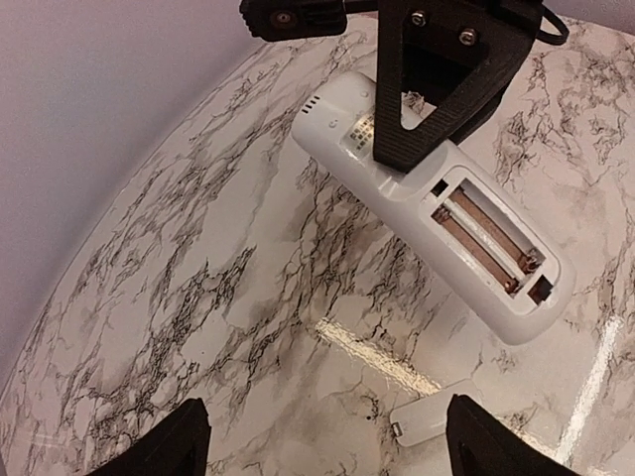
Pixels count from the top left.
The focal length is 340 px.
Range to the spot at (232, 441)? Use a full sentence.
The camera sees the spot at (232, 441) at a depth of 227 mm.

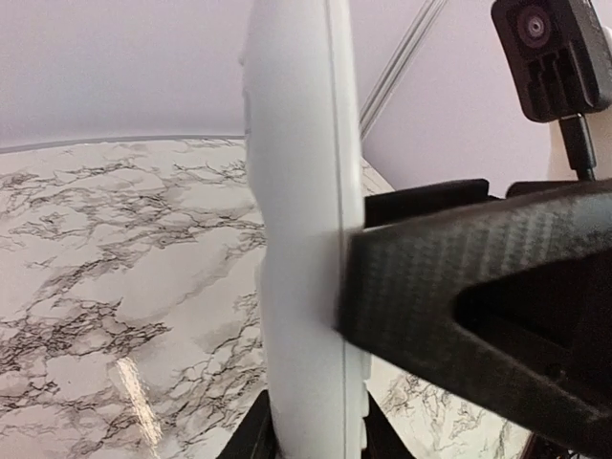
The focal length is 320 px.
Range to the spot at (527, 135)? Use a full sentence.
The camera sees the spot at (527, 135) at a depth of 519 mm.

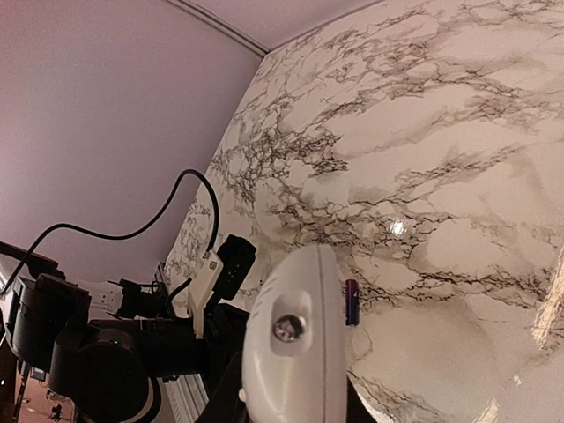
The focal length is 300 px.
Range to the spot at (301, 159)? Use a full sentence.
The camera sees the spot at (301, 159) at a depth of 439 mm.

